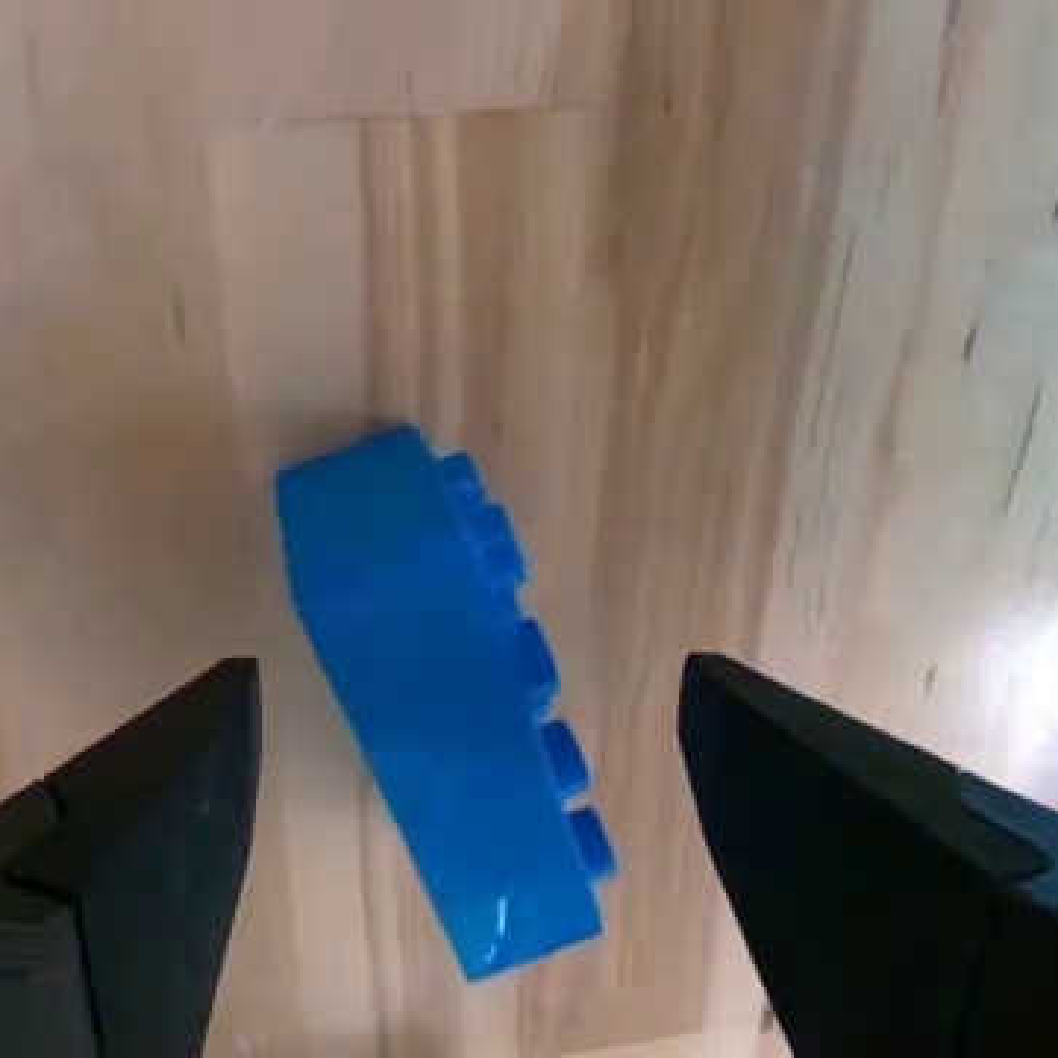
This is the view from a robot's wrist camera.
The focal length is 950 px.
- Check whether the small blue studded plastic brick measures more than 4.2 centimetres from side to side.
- No.
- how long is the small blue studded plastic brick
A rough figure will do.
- 7 centimetres end to end.
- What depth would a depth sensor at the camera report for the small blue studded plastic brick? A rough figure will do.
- I'd estimate 10 centimetres.
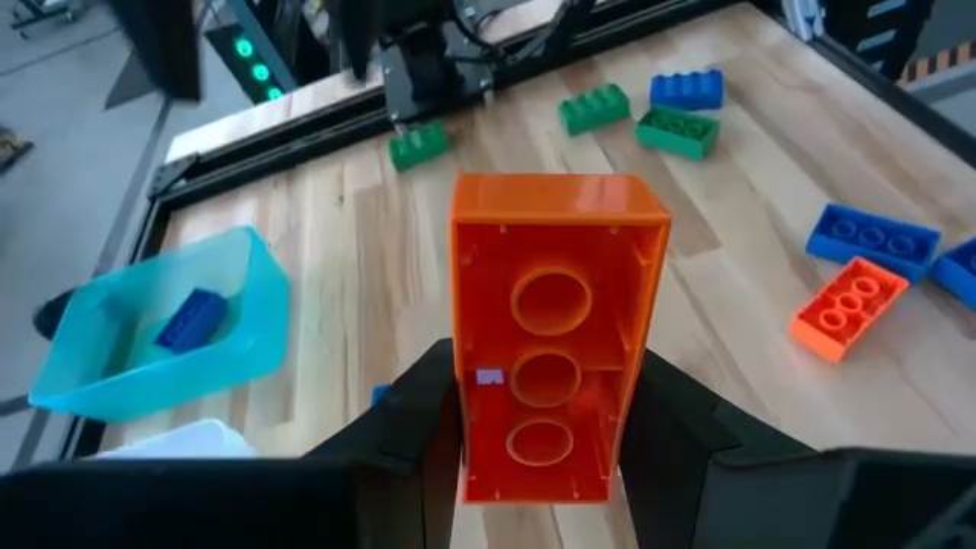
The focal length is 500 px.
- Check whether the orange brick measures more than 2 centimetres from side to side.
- Yes.
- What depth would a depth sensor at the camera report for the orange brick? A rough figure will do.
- I'd estimate 9 centimetres.
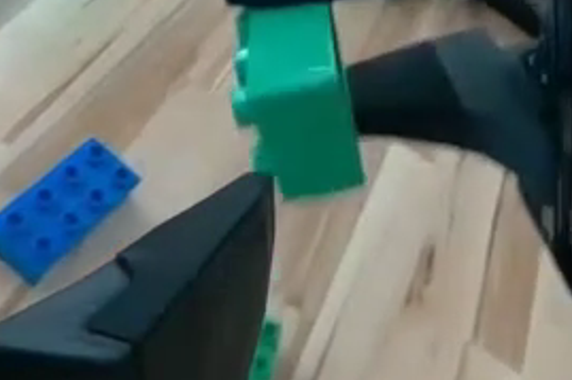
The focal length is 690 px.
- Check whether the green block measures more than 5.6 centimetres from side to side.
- No.
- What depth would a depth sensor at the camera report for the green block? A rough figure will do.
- I'd estimate 14 centimetres.
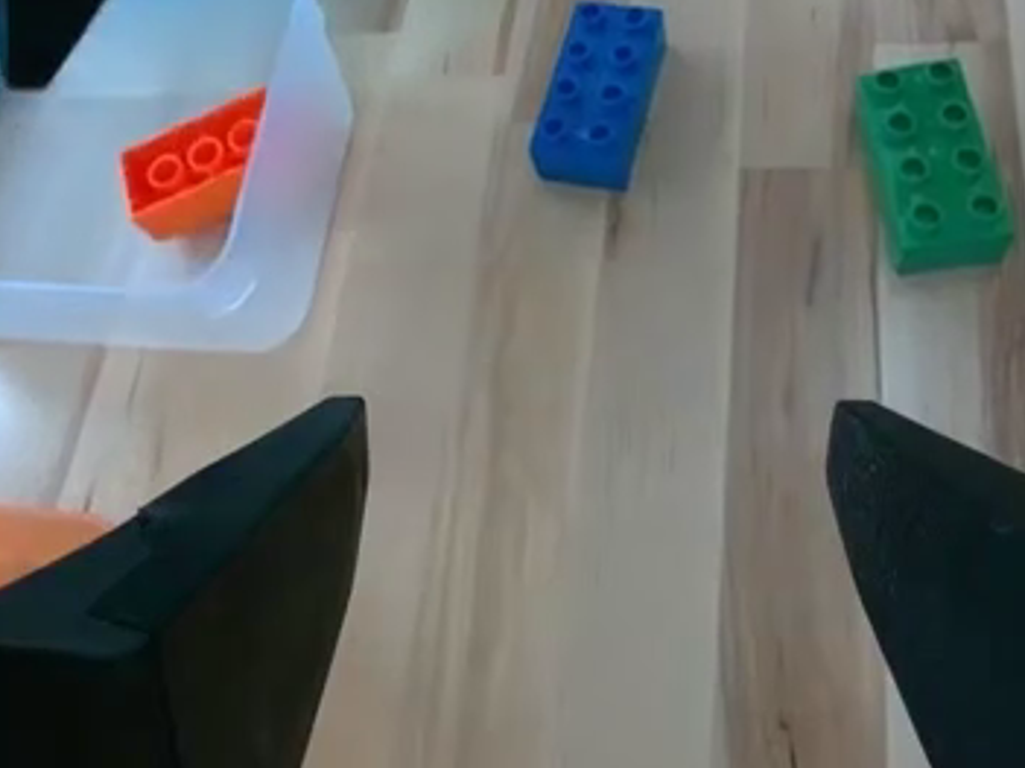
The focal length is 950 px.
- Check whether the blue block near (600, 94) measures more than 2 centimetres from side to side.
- Yes.
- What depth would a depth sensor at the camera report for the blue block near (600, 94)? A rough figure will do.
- I'd estimate 31 centimetres.
